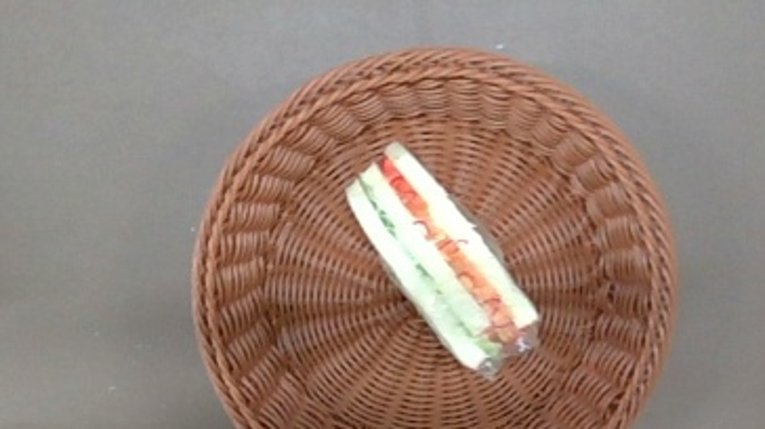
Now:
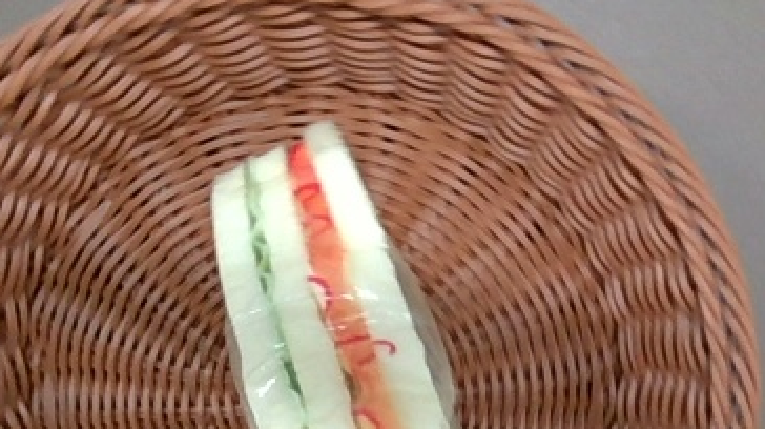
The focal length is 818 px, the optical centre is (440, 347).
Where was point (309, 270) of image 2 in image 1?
[413, 218]
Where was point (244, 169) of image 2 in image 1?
[359, 180]
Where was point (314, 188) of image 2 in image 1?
[399, 178]
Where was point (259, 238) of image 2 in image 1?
[381, 212]
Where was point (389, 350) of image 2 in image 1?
[464, 242]
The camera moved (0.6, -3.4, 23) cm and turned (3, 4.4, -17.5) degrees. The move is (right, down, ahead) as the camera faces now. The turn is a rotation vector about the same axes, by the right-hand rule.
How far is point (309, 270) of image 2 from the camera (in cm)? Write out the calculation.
Match in image 1: (413, 218)
Lens distortion: small
Corrected for the turn = (413, 218) rotated by (-3, -4.4, 17.5) degrees = (385, 249)
Parallax in x = 385 - 309 = 76 px
Pixels from centre = 385 - 440 = -55 px
Depth = (focal length * move right - pixels from centre * move ahead) / parallax = (818 * 0.6 - (-55) * 23) / 76 = (490.8 - (-1265)) / 76 = 1755.8 / 76 = 23.1 cm
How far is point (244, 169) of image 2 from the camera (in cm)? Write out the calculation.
Match in image 1: (359, 180)
Lens distortion: small
Corrected for the turn = (359, 180) rotated by (-3, -4.4, 17.5) degrees = (345, 196)
Parallax in x = 345 - 244 = 101 px
Pixels from centre = 345 - 440 = -95 px
Depth = (focal length * move right - pixels from centre * move ahead) / parallax = (818 * 0.6 - (-95) * 23) / 101 = (490.8 - (-2185)) / 101 = 2675.8 / 101 = 26.5 cm
